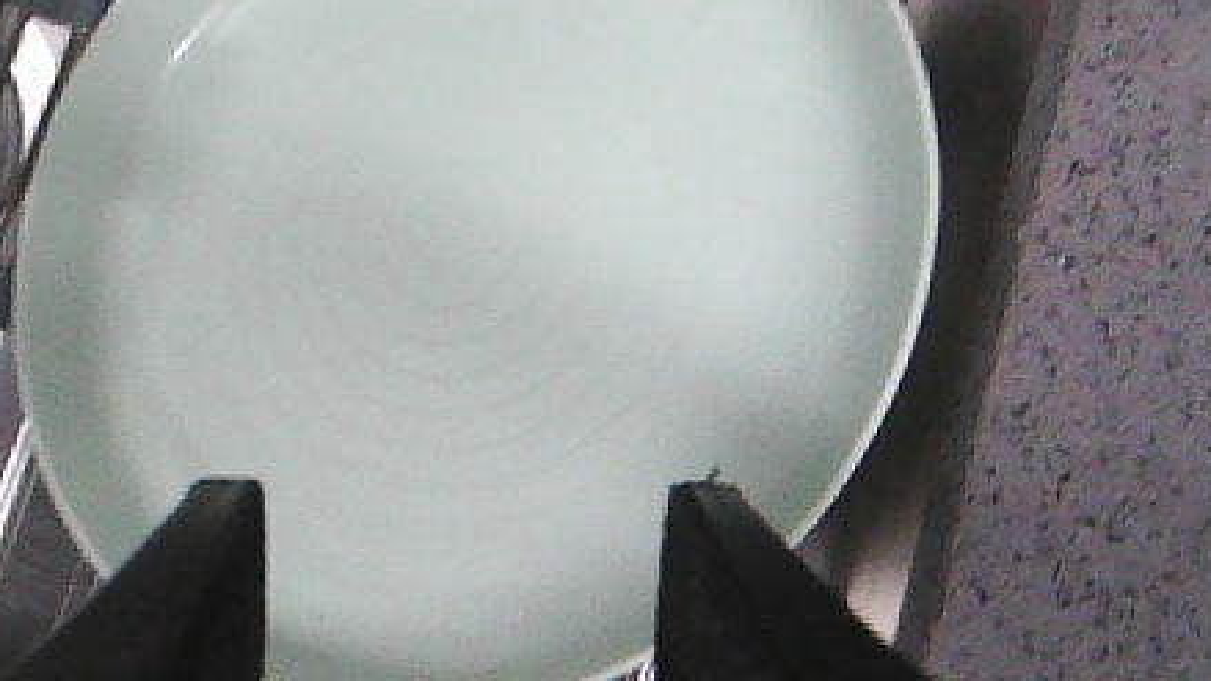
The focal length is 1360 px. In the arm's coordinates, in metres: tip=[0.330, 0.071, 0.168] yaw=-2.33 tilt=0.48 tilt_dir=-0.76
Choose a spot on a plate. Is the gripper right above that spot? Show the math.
Plate: pixel (475, 175)
Where the gripper would land: (451, 484)
Error right in the image: about 0.004 m
Error up in the image: about 0.060 m
Image right, in the arm's axes = (cos(yaw), sin(yaw)) = (cos(-2.33), sin(-2.33)) = (-0.688, -0.725)
Image up, in the arm's axes = (-sin(yaw), cos(yaw)) = (0.725, -0.688)
Move = error right * image right + error up * image up = 0.004 * (-0.688, -0.725) + 0.060 * (0.725, -0.688) = (0.041, -0.044) m
Goal = tip + move = (0.330, 0.071) + (0.041, -0.044) = (0.371, 0.027) m
Length of the move = sqrt(0.041^2 + (-0.044)^2) = 0.060 m
Lined up (within 0.02 m)? 0.060 >= 0.02, so no
